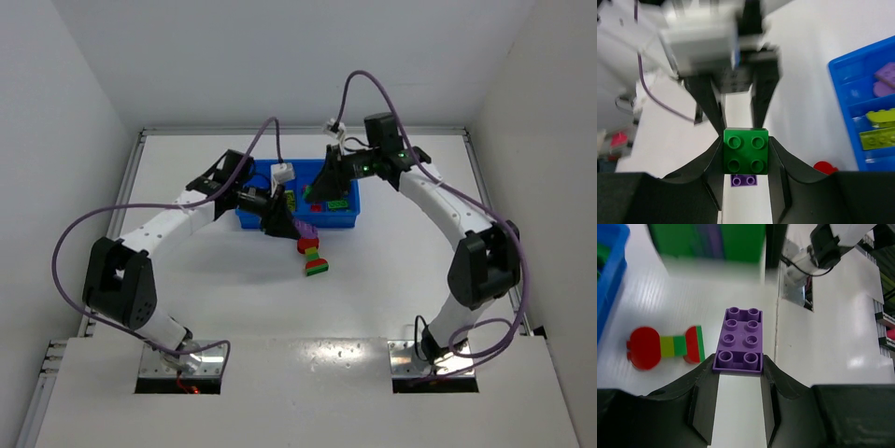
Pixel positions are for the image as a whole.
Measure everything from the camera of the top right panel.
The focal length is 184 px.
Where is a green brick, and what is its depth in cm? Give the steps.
Pixel: (746, 152)
Opposite edges: (746, 128), (746, 174)
Size in pixels = 174 - 128 = 46 px
Actual size ≈ 3.2 cm
Depth = focal length * actual size / size in pixels = 184 * 3.2 / 46 = 12.8 cm
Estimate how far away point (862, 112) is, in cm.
33.2
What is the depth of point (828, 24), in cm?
48.0
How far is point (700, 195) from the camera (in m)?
0.066
